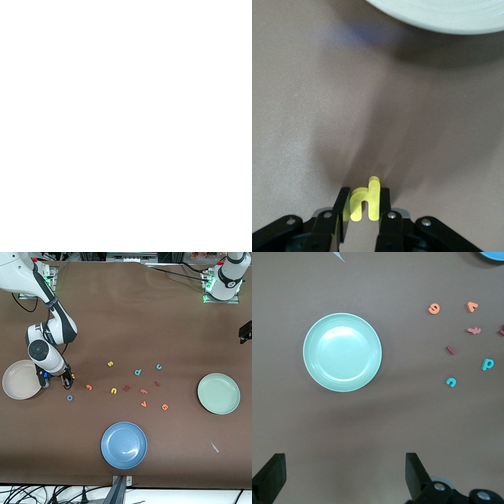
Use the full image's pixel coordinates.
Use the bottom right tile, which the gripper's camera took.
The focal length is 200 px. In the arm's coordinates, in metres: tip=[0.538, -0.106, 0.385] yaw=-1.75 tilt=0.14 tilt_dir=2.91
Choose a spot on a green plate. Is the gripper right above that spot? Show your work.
Green plate: at (342, 352)
Going straight down, the gripper lands at: (356, 370)
Gap right in the picture: about -0.033 m
Gap up in the picture: about 0.049 m
Picture right, in the arm's axes = (cos(yaw), sin(yaw)) = (cos(-1.75), sin(-1.75)) = (-0.178, -0.984)
Picture up, in the arm's axes = (-sin(yaw), cos(yaw)) = (0.984, -0.178)
Move = gap right * picture right + gap up * picture up = -0.033 * (-0.178, -0.984) + 0.049 * (0.984, -0.178) = (0.054, 0.024) m
New position = tip + move = (0.538, -0.106) + (0.054, 0.024) = (0.592, -0.082) m
Length of the move = sqrt(0.054^2 + 0.024^2) = 0.059 m
Lined up (within 0.02 m)? 0.059 >= 0.02, so no
